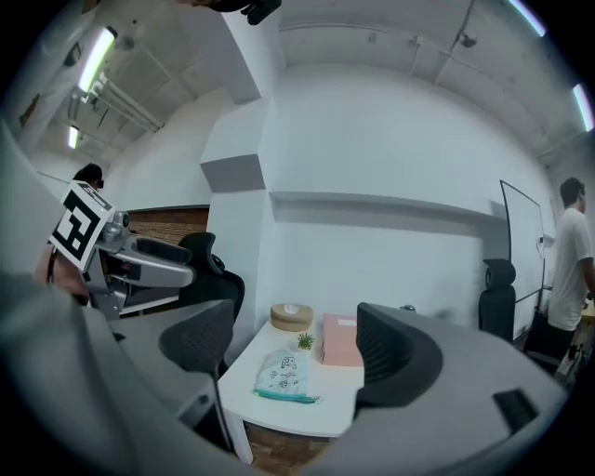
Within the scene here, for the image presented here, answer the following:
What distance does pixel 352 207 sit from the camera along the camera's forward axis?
33.47 inches

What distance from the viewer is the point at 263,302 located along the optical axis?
80.3 centimetres

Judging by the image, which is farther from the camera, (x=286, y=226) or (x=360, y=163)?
(x=286, y=226)

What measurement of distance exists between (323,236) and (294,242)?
0.191 meters

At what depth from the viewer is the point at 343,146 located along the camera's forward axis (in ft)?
2.447

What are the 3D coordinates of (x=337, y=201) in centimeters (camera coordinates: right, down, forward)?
(25.0, -21.1, 84.6)

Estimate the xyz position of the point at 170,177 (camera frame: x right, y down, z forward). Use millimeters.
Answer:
(-1225, -563, 1035)

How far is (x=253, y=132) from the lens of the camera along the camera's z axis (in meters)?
0.655

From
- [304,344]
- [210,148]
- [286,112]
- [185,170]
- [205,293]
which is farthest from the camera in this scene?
[185,170]

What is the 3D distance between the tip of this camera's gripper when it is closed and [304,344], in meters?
0.474

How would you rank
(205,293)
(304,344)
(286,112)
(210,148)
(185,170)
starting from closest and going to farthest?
(304,344)
(205,293)
(210,148)
(286,112)
(185,170)

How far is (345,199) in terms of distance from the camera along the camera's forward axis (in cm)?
79.8

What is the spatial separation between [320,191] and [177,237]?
1.344 meters

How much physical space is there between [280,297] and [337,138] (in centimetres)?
108.5

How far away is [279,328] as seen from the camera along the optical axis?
1.993ft

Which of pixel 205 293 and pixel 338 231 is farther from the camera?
pixel 338 231

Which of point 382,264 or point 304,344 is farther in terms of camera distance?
point 382,264

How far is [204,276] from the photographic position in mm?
628

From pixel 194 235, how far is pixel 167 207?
2.785ft

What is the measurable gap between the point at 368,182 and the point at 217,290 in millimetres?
947

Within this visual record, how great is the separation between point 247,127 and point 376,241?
3.369 ft

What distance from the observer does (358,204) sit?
84.7 cm

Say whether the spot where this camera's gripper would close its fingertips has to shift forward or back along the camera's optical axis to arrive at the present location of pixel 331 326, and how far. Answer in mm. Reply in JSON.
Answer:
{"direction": "forward", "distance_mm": 449}

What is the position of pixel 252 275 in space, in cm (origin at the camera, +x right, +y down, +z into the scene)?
(-23.9, 21.9, 72.3)

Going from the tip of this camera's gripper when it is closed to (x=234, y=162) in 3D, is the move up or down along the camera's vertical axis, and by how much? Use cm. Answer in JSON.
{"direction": "up", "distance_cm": 44.4}

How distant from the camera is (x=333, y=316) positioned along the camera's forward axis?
658mm

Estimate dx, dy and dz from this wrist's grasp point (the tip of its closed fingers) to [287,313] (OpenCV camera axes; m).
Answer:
(-0.037, 0.330, 0.523)
